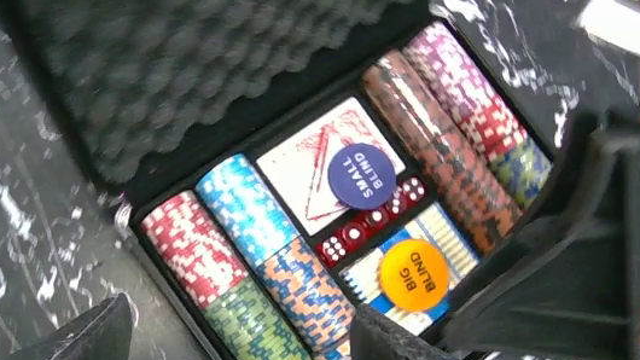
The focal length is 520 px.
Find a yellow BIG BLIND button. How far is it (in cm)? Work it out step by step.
Position in the image: (412, 270)
Endpoints: (414, 239), (414, 311)
Size in the image = 311 - 239 = 72 px
Physical size ≈ 4.8 cm
Distance from the camera = focal length * physical size / size in the image = 520 * 4.8 / 72 = 34.7 cm
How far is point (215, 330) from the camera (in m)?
0.33
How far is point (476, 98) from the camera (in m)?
0.37
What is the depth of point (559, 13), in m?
0.45
